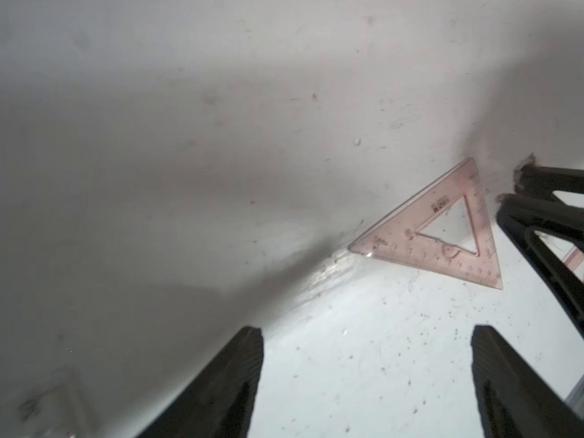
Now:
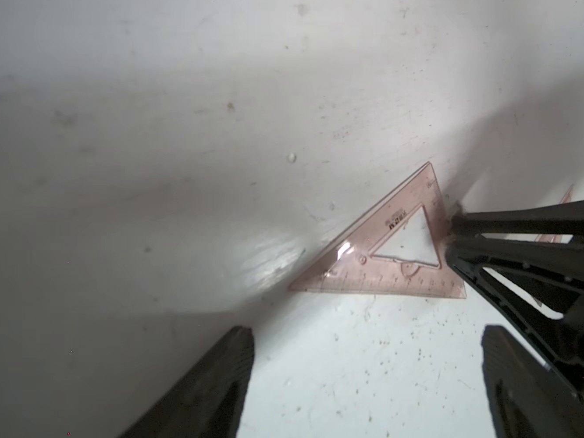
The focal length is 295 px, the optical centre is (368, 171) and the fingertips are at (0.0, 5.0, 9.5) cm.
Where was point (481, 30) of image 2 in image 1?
[525, 38]
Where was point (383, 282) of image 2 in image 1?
[426, 259]
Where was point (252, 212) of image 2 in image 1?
[325, 183]
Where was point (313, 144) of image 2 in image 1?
[374, 131]
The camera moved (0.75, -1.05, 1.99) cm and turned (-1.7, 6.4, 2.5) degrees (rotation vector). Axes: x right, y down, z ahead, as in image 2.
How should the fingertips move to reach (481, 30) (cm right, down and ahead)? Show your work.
Same point in image 1: (525, 38)
Lens distortion: small
Corrected for the turn = (525, 38) rotated by (1.7, -6.4, -2.5) degrees = (481, 28)
Shift in y = 28 - 30 = -2 px, too small to triangulate
Estimated depth: about 17.0 cm
Right of the camera: about 6.5 cm
Down from the camera: about -7.6 cm
From the fingertips = (right, down, depth) - fingertips = (6.5, -7.6, 17.0) - (0.0, 5.0, 9.5) = (6.5, -12.6, 7.5) cm
Between the fingers? no
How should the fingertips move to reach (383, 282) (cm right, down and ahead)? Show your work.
Same point in image 1: (426, 259)
Lens distortion: small
Corrected for the turn = (426, 259) rotated by (1.7, -6.4, -2.5) degrees = (396, 246)
Shift in y = 246 - 282 = -36 px
Pixels from centre = 246 - 171 = 75 px
Depth = (focal length * move down - pixels from centre * move ahead) / shift = (295 * (-1.05) - 75 * 1.99) / (-36) = (-309.75 - 149.25) / (-36) = -459 / (-36) = 12.8 cm
Right of the camera: about 0.7 cm
Down from the camera: about 4.5 cm
From the fingertips = (right, down, depth) - fingertips = (0.7, 4.5, 12.8) - (0.0, 5.0, 9.5) = (0.7, -0.5, 3.3) cm
Between the fingers? no
